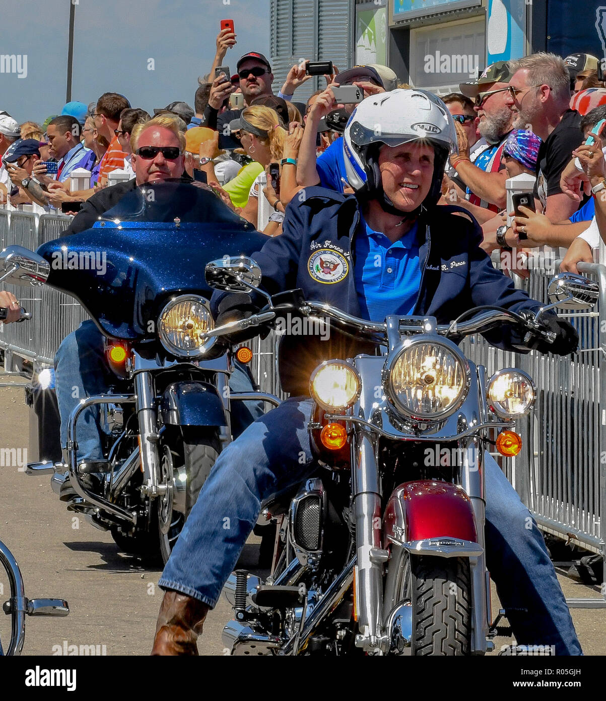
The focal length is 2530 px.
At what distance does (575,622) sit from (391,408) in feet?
13.1

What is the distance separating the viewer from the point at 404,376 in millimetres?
6406

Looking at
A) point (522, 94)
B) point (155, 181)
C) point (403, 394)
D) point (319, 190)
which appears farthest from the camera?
point (522, 94)

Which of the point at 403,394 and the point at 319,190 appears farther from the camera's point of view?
the point at 319,190

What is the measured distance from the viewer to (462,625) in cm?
605

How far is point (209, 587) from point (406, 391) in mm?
986

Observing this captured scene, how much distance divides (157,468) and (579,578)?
2182 mm

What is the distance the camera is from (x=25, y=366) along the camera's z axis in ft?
82.4

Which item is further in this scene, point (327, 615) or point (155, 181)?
point (155, 181)

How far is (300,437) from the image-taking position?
7.17 meters

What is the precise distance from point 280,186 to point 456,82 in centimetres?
1588

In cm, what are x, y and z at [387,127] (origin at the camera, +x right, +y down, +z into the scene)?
(24, -63, 720)

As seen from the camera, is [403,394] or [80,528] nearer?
[403,394]

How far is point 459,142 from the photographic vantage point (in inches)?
654

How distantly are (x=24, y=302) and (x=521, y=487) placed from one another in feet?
38.4

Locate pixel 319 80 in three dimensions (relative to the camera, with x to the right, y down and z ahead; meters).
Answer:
(0.25, -4.22, 39.53)

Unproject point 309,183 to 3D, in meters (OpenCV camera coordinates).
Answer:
(0.03, -0.96, 14.53)

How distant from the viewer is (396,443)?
6660mm

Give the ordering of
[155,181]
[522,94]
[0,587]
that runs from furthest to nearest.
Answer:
[522,94] → [155,181] → [0,587]

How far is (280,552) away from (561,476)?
4.09 m

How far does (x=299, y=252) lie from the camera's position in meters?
7.60

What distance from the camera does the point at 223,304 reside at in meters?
7.38

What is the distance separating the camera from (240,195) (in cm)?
1834
